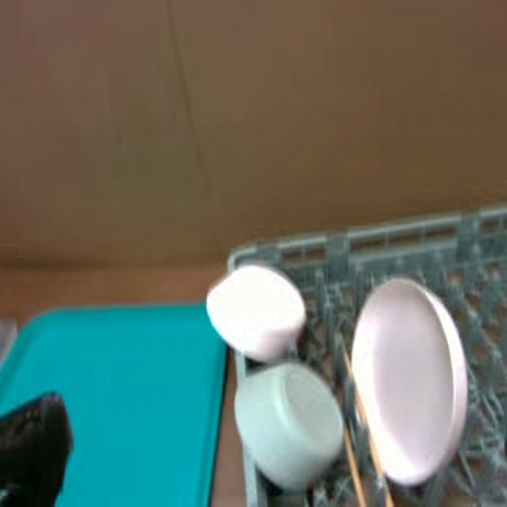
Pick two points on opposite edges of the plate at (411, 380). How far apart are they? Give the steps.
True size ~ 18.0 cm
Edge pixels: (391, 278), (430, 478)
Size in pixels = sqrt((430 - 391)**2 + (478 - 278)**2) = 204 px
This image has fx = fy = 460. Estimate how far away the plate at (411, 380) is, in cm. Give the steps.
Distance from the camera = focal length * true size / size in pixels = 460 * 18.0 / 204 = 40.6 cm
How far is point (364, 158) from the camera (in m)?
0.623
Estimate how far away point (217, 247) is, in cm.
74.2
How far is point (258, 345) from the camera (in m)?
0.490
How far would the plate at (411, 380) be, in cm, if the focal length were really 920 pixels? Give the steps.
Distance from the camera = focal length * true size / size in pixels = 920 * 18.0 / 204 = 81.2 cm
